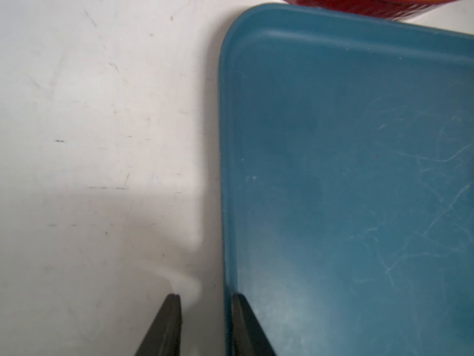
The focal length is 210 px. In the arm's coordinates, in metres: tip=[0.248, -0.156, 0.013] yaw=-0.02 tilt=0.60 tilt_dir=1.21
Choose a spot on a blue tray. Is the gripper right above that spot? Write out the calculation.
Blue tray: pixel (367, 110)
Going straight down, the gripper lands at: (205, 298)
Error right in the picture ~ 0.093 m
Error up in the picture ~ 0.090 m
Picture right, in the arm's axes = (cos(yaw), sin(yaw)) = (cos(-0.02), sin(-0.02)) = (1.000, -0.020)
Picture up, in the arm's axes = (-sin(yaw), cos(yaw)) = (0.020, 1.000)
Move = error right * picture right + error up * picture up = 0.093 * (1.000, -0.020) + 0.090 * (0.020, 1.000) = (0.095, 0.088) m
New position = tip + move = (0.248, -0.156) + (0.095, 0.088) = (0.343, -0.068) m
Distance to move = sqrt(0.095**2 + 0.088**2) = 0.129 m
Lined up (within 0.02 m)? 0.129 >= 0.02, so no
